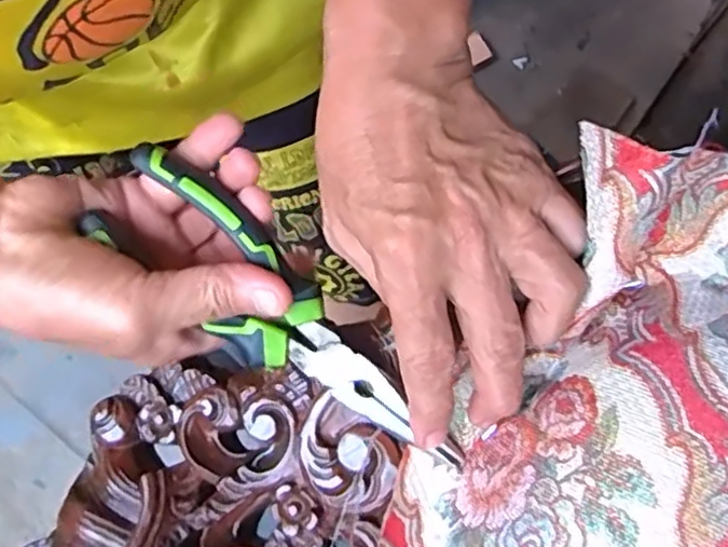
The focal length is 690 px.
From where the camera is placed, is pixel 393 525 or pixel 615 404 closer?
pixel 615 404

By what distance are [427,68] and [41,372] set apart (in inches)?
39.93

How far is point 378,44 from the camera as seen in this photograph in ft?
0.879

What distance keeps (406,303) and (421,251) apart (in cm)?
2.1

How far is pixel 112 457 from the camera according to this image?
0.356 metres

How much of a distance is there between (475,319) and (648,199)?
7.8 centimetres

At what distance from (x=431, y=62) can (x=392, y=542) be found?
206mm

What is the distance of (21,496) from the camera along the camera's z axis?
1.048 metres

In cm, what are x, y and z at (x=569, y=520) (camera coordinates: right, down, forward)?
(7.6, 9.1, 25.2)

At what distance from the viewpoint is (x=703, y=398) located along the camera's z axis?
0.245 m

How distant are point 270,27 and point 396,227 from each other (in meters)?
0.228

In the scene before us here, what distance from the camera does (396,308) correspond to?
26.6 cm

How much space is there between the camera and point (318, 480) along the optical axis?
1.068 feet

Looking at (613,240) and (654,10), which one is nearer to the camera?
(613,240)

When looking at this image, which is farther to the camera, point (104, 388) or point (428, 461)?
point (104, 388)

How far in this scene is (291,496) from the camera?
1.082ft

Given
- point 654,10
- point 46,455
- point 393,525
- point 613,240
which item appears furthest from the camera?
point 654,10

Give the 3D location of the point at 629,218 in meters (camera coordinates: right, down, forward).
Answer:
(0.097, -0.020, 0.249)

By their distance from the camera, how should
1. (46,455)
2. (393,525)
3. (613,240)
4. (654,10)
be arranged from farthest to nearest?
(654,10), (46,455), (393,525), (613,240)

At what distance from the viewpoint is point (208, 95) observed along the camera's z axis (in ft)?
1.434

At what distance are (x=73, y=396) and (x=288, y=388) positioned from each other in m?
0.872

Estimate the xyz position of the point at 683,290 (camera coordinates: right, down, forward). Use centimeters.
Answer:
(13.0, 0.7, 27.8)

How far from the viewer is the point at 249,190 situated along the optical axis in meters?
0.306
